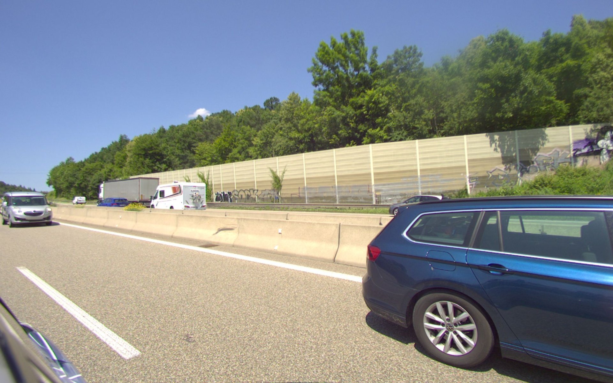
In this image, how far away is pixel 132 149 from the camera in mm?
70415

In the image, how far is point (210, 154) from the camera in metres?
62.6

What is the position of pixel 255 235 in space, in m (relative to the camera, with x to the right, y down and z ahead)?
(-1.25, 1.19, 8.62)

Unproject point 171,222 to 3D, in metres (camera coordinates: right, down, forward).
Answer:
(-4.77, 1.15, 11.64)

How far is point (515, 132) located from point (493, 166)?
3.23m

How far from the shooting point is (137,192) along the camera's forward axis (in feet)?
132

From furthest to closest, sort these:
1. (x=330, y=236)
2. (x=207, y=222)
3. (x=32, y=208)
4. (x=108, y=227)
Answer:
(x=32, y=208) → (x=108, y=227) → (x=207, y=222) → (x=330, y=236)

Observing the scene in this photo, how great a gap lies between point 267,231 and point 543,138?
92.7ft

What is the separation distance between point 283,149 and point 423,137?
1596 cm

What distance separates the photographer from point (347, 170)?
3072 cm

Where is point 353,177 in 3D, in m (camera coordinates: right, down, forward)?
(4.93, -1.15, 30.28)

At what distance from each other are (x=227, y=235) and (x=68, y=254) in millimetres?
4013

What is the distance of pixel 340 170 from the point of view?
31329mm

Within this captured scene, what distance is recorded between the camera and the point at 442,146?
27956 mm

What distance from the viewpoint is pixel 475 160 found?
2748 cm

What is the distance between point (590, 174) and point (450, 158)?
32.2ft

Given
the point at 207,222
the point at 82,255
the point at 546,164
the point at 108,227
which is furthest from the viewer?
the point at 546,164

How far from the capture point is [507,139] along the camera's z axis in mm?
26989

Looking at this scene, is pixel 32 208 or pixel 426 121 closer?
pixel 32 208

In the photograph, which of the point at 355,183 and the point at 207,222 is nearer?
the point at 207,222

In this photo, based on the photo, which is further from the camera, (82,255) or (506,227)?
(82,255)

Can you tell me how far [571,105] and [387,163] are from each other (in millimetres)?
17327

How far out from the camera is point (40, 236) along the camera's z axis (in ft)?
41.1
